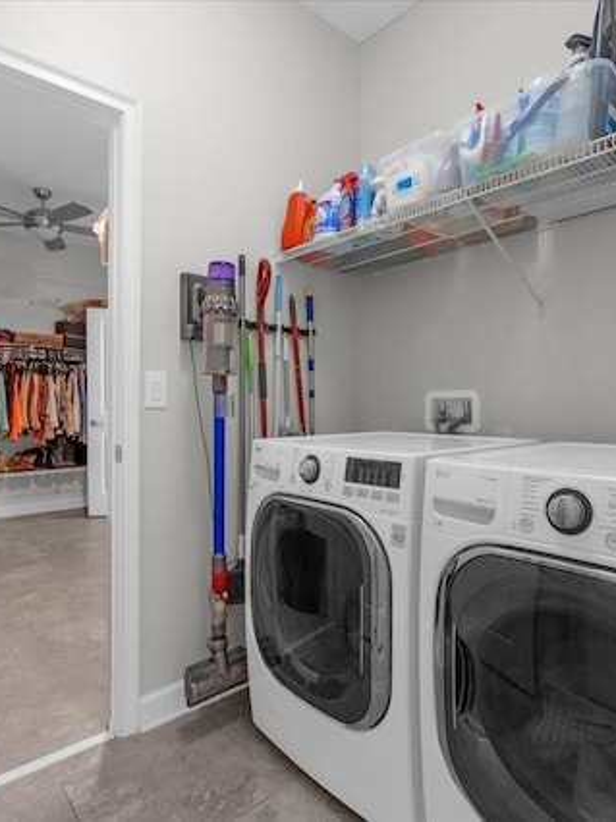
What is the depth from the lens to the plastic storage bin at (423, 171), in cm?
163.1
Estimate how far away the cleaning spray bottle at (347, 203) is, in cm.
189.5
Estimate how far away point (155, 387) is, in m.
1.769
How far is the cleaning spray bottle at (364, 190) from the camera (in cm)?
183.2
